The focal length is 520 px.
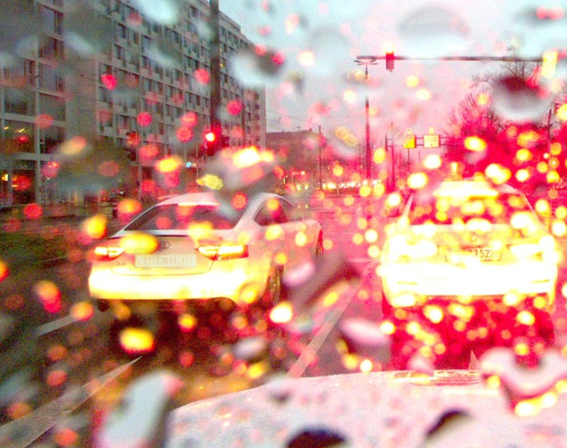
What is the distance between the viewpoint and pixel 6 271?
1038cm

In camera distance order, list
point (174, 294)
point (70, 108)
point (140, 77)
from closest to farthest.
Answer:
point (174, 294) < point (70, 108) < point (140, 77)

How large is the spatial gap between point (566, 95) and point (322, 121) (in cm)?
3090

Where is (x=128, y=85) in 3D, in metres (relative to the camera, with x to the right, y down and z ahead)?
(-18.27, -17.47, 72.28)

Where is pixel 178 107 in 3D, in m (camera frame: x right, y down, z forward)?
(-14.48, -17.51, 84.38)

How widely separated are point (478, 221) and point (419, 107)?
64.8 metres

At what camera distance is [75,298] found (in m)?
5.93

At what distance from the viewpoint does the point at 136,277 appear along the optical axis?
5834 millimetres

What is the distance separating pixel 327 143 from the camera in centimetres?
4904

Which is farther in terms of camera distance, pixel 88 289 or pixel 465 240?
pixel 88 289

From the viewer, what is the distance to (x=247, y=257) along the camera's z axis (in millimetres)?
5776

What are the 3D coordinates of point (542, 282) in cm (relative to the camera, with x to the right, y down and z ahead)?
(242, 57, 453)

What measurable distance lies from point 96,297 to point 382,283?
2.92m

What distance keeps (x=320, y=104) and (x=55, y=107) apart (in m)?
31.0

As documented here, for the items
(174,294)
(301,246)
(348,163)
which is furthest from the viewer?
(348,163)

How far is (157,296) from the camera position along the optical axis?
5.72m

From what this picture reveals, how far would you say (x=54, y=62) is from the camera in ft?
211

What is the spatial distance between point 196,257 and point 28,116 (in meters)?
60.7

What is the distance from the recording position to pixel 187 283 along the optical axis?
568cm

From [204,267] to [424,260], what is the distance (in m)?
2.20

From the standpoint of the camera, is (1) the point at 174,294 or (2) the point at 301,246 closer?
(1) the point at 174,294

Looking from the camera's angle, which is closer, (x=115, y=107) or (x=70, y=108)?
(x=70, y=108)

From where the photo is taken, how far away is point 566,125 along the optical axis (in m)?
14.6
